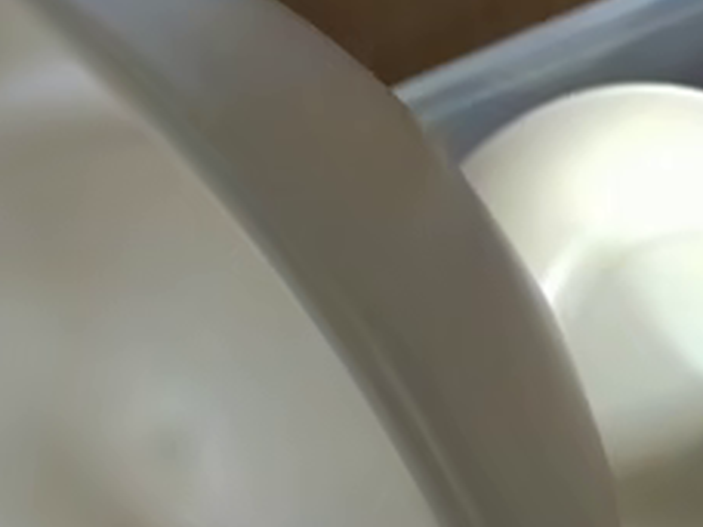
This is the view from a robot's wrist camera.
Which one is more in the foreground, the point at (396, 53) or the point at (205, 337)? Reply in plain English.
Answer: From the camera's viewpoint, the closer of the point at (396, 53) and the point at (205, 337) is the point at (205, 337).
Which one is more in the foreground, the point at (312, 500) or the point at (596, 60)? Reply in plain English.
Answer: From the camera's viewpoint, the closer of the point at (312, 500) and the point at (596, 60) is the point at (312, 500).
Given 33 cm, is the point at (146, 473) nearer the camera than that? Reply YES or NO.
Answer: YES.
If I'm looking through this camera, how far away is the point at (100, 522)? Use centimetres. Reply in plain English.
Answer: The point at (100, 522) lies at roughly 16.4 cm from the camera.
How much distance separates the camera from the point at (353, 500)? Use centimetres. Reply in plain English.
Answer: The range from the camera to the point at (353, 500) is 14.3 cm.
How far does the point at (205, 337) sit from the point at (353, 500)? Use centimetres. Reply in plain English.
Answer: The point at (205, 337) lies at a distance from the point at (353, 500) of about 3.1 cm.
